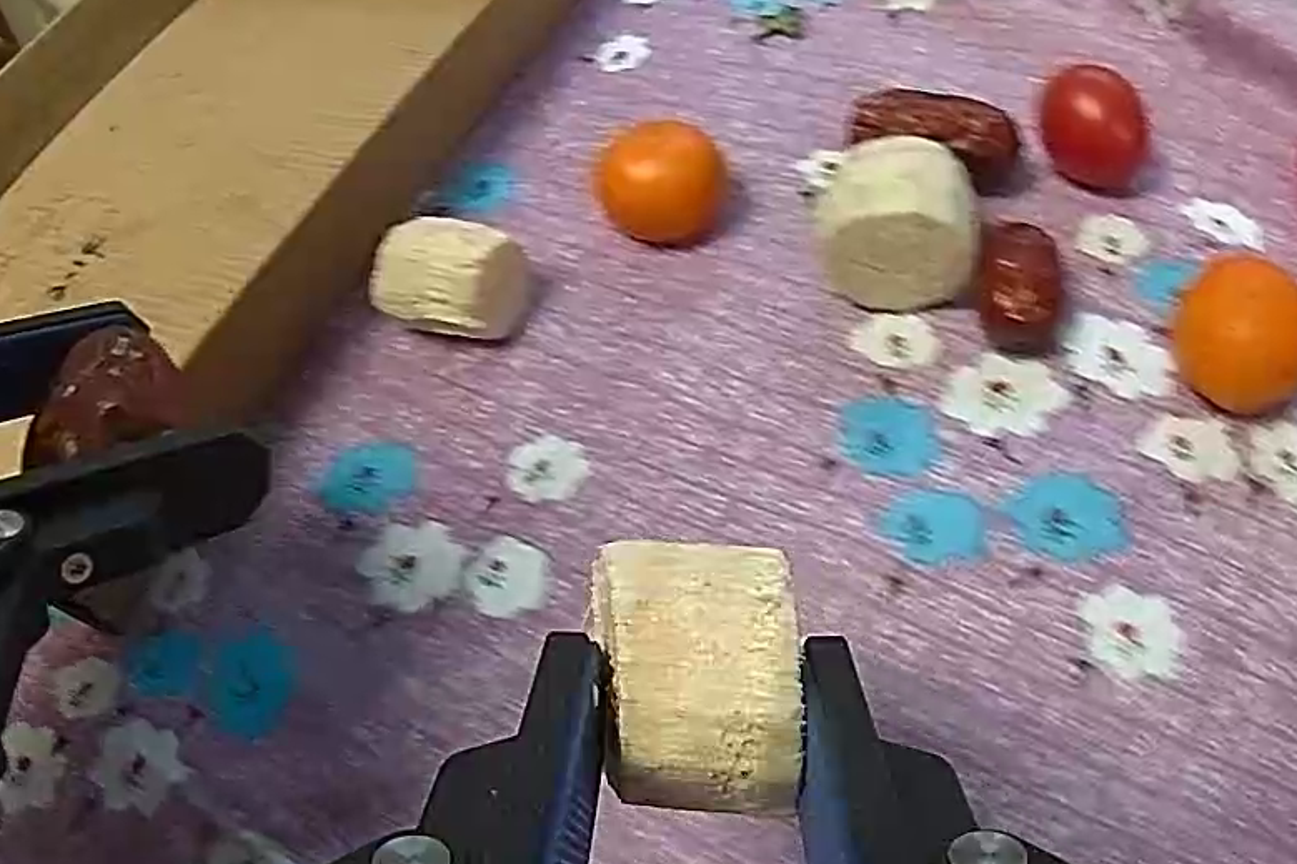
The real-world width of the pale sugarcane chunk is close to 0.02 m.
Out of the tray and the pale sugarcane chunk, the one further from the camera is the tray.
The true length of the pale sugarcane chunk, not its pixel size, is 0.03 m.
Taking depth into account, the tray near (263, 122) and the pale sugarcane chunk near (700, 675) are 0.29 m apart.
